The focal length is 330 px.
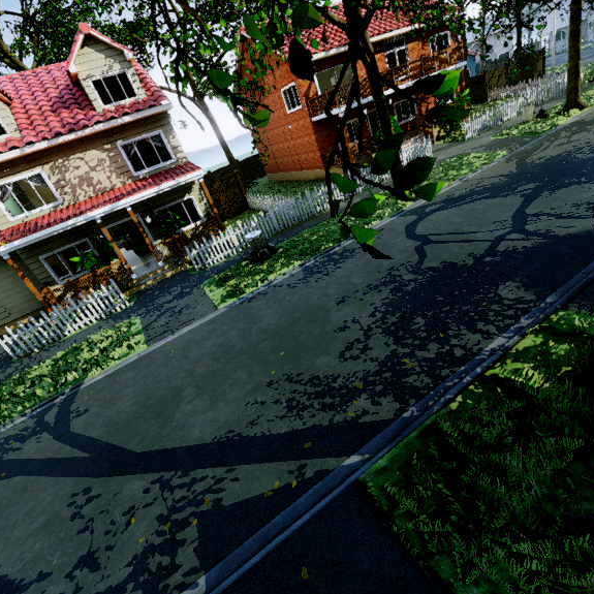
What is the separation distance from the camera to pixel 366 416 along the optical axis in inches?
200

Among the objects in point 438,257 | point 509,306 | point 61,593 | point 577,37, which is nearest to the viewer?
point 61,593

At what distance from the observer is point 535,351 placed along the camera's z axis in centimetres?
501

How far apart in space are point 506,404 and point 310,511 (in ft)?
9.56

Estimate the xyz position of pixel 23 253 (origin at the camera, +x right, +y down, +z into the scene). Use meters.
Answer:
(-11.32, -1.79, 14.15)

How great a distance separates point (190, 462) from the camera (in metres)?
5.51

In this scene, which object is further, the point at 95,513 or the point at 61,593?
the point at 95,513

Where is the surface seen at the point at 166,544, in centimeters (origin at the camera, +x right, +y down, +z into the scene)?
(-171, 328, 445)

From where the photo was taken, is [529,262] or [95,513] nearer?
[95,513]

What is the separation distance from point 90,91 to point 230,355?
13122mm

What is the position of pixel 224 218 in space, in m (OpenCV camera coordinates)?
(-4.49, -4.91, 20.92)

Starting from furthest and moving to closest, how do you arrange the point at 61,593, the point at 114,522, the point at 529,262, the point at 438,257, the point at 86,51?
the point at 86,51
the point at 438,257
the point at 529,262
the point at 114,522
the point at 61,593

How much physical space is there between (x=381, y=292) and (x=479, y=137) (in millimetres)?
16015

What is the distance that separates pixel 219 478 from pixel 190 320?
19.9 ft

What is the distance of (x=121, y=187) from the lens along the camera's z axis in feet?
48.6

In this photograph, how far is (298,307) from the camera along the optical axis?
8779 mm

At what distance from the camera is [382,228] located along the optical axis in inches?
459

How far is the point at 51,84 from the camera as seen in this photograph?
14957 mm

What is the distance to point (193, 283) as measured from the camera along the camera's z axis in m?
12.9

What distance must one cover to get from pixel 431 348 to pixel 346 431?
7.10 feet

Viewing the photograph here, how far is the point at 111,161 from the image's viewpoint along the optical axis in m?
14.6

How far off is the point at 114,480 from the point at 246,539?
292cm

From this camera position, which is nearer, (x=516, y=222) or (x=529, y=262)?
(x=529, y=262)
